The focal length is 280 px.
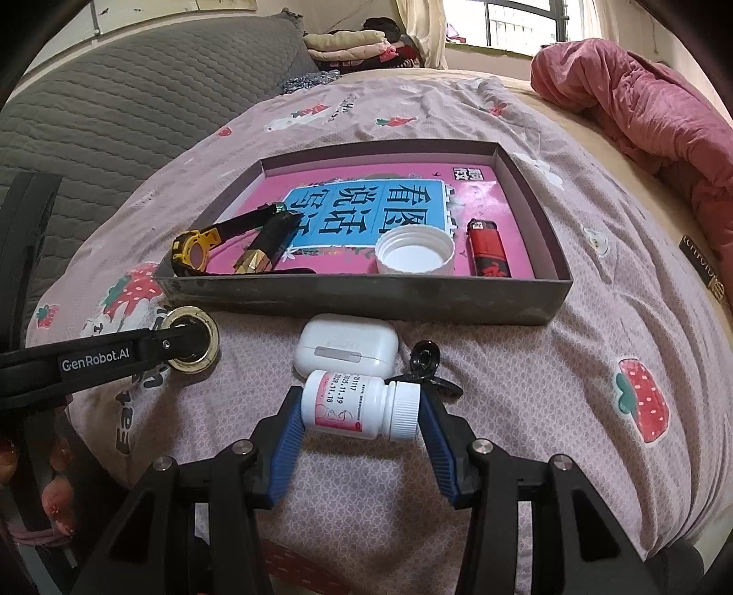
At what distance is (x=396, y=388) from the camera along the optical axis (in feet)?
0.360

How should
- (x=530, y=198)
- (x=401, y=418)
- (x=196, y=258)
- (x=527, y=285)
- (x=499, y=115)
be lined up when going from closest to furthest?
(x=401, y=418) < (x=527, y=285) < (x=530, y=198) < (x=196, y=258) < (x=499, y=115)

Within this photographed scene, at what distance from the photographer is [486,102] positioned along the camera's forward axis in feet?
1.472

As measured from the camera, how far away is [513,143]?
0.321 meters

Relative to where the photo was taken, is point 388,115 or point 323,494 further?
point 388,115

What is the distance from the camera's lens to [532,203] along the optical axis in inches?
6.67

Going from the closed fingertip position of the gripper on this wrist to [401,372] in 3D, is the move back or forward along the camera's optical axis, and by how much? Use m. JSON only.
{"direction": "forward", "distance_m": 0.020}

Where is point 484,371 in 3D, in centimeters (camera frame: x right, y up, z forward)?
(6.4, -3.1, 13.9)

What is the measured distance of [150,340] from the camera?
11.8 centimetres

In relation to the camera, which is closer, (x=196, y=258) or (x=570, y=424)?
(x=570, y=424)

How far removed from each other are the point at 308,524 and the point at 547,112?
895mm

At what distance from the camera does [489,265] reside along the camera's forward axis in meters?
0.159

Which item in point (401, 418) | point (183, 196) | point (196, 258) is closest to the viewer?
point (401, 418)

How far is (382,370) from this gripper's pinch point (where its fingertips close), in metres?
0.019

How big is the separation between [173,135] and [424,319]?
0.809 m

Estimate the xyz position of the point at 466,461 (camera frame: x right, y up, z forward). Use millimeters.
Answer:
(29, -42, 68)

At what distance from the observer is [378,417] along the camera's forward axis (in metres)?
0.103

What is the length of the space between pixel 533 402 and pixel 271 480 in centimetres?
12.7

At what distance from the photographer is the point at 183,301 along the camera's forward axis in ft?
0.653

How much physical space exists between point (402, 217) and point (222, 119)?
85.0 centimetres

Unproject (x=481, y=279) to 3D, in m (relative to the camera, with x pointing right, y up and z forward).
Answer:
(0.059, 0.018, 0.133)

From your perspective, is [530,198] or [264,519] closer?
[264,519]

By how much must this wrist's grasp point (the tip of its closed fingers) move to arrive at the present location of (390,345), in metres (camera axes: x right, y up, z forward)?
(0.013, 0.019, 0.024)

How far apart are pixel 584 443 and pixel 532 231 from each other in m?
0.143

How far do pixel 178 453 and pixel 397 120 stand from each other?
545 mm

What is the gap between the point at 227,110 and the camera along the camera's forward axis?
2.122 feet

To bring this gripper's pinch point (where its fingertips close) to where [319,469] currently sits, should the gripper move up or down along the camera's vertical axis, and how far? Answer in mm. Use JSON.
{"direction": "down", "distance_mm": 39}
